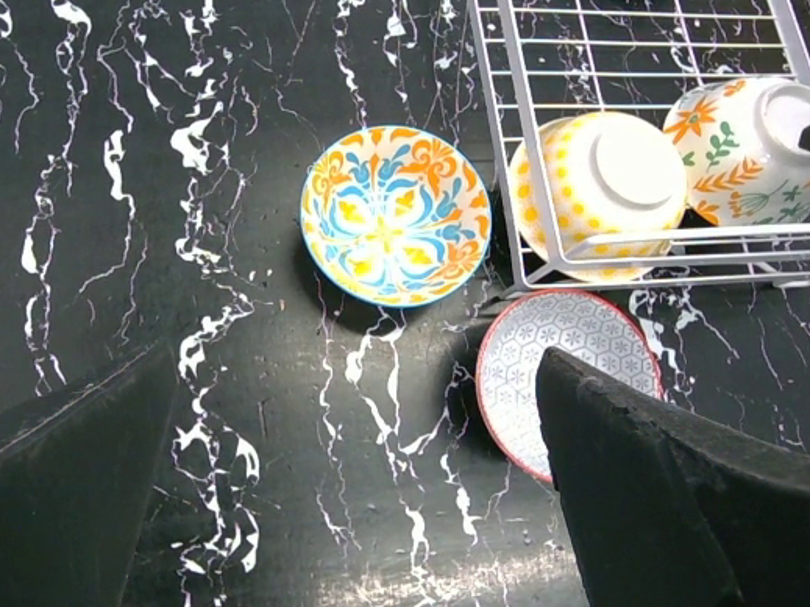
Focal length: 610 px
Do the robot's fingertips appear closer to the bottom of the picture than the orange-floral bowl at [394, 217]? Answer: yes
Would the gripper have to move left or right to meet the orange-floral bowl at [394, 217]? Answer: right
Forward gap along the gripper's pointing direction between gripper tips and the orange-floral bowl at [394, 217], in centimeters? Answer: 22.7
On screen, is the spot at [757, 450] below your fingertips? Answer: yes
